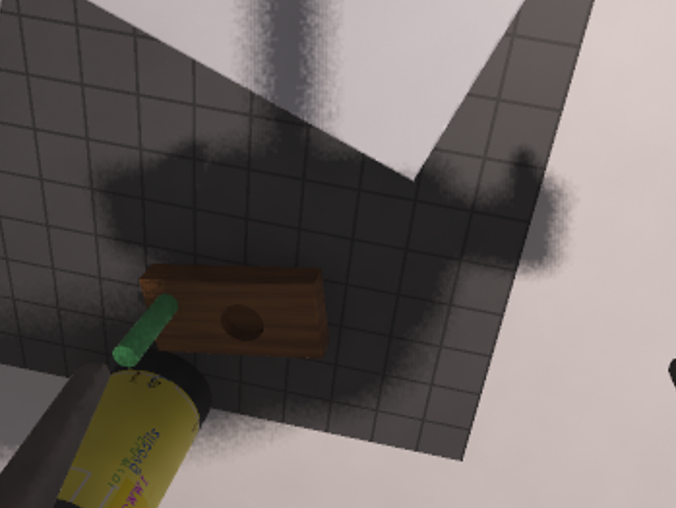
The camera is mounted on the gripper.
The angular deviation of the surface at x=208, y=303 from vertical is 90 deg.
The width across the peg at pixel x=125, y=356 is 1.0 cm.
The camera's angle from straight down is 32 deg.
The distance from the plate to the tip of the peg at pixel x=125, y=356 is 3.5 cm.
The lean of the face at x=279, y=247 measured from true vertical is 90 deg.
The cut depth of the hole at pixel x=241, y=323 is 0.7 cm.
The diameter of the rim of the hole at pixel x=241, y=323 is 1.9 cm.
